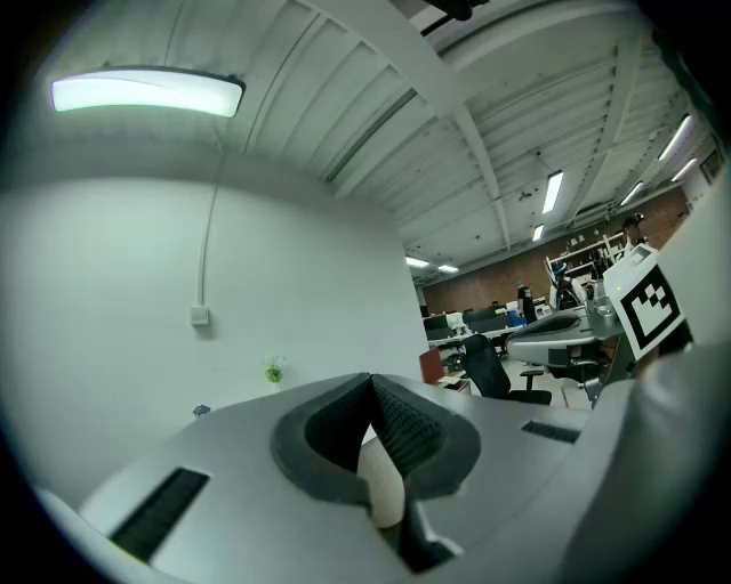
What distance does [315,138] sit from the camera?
107.0 cm

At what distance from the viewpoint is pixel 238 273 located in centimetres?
82.1

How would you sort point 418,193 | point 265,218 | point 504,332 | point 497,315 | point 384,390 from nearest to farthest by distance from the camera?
point 384,390 < point 265,218 < point 418,193 < point 504,332 < point 497,315

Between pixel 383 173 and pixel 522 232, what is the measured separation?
14.980ft

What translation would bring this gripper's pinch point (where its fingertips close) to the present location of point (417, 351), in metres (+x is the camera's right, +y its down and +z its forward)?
(0.501, 0.609, 1.620)

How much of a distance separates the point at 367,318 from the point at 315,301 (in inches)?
18.12

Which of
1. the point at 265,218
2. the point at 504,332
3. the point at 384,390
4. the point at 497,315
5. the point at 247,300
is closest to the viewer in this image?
the point at 384,390

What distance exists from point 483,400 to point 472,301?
5.676m

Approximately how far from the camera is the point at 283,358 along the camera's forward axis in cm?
75.6

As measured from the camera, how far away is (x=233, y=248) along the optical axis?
0.830 metres

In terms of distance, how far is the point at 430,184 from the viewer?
1.888 meters

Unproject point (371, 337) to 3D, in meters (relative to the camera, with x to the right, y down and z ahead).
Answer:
(0.021, 0.384, 1.357)

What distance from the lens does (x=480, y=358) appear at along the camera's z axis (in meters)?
1.488

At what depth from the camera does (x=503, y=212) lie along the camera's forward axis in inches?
91.98

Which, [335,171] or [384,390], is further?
[335,171]

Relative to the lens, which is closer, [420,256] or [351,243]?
[351,243]

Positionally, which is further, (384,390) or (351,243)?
(351,243)

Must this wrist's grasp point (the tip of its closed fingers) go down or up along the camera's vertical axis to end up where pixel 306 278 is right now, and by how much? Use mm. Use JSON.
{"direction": "up", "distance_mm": 124}

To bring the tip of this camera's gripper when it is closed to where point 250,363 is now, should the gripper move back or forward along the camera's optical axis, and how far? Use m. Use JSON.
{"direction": "forward", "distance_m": 0.631}

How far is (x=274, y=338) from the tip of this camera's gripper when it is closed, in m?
0.949

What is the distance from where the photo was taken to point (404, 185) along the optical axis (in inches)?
72.70

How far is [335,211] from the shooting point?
1499mm

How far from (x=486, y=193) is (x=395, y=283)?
2076 mm

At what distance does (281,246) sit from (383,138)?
119.8cm

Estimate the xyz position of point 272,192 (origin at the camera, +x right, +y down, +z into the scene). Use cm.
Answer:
(-71.9, -72.5, 109.0)

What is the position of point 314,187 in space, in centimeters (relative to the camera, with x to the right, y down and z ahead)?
(-49.6, -93.0, 140.5)

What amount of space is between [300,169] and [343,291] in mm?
1186
